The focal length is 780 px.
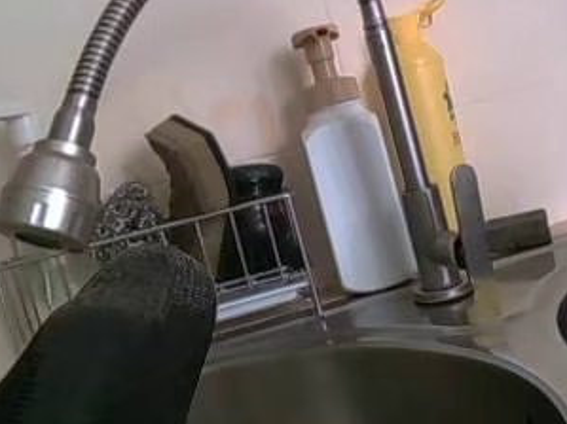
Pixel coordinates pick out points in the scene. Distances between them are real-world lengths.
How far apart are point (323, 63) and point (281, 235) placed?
12.7 cm

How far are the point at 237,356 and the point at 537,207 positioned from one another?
27.6 cm

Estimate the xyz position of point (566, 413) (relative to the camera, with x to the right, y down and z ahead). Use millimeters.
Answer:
(104, 75, 277)

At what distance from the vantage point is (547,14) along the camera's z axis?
23.69 inches

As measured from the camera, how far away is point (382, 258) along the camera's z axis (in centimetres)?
53.7

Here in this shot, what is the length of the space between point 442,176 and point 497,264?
0.074m

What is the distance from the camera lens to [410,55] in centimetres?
55.4

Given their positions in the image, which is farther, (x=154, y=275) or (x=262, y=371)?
(x=262, y=371)

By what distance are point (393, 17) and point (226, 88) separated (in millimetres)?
136

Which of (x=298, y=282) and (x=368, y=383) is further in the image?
(x=298, y=282)

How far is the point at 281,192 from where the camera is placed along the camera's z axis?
0.566m

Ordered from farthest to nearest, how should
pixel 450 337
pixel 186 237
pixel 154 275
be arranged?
pixel 186 237
pixel 450 337
pixel 154 275

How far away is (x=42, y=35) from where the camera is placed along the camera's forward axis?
58.1cm

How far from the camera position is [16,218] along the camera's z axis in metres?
0.336

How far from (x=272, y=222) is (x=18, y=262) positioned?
0.175 m

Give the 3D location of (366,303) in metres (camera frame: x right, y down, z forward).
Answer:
(0.058, 0.062, 0.522)

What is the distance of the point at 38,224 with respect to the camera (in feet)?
1.098

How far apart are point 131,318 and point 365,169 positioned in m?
0.460

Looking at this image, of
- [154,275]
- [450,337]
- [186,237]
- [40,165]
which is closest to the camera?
[154,275]

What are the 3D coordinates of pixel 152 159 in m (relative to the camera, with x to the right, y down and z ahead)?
(-0.095, -0.039, 0.586)

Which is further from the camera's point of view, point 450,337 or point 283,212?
point 283,212

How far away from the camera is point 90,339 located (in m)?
0.075

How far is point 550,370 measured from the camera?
0.324 meters
